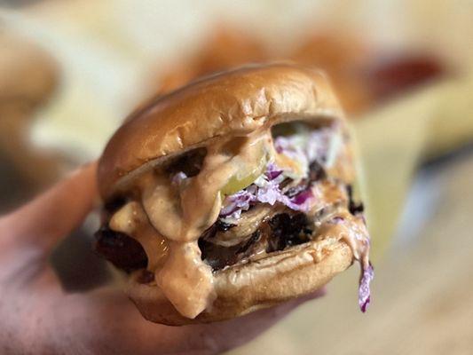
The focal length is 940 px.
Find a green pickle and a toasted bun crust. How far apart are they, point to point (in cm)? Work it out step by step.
Green pickle: at (245, 176), depth ≈ 38.7 cm
Toasted bun crust: at (214, 115), depth ≈ 38.3 cm
Difference in the image plane ≈ 2.8 cm
Depth difference = 38.7 - 38.3 = 0.4 cm
Distance = √(difference in the image plane² + depth difference²) = √(2.8² + 0.4²) = 2.8 cm
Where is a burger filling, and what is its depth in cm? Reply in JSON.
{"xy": [238, 209], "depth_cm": 39.7}
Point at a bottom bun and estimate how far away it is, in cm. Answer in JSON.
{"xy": [252, 283], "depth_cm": 38.3}
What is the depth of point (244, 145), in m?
0.388
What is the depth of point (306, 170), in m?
0.431
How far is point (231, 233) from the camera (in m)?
0.396
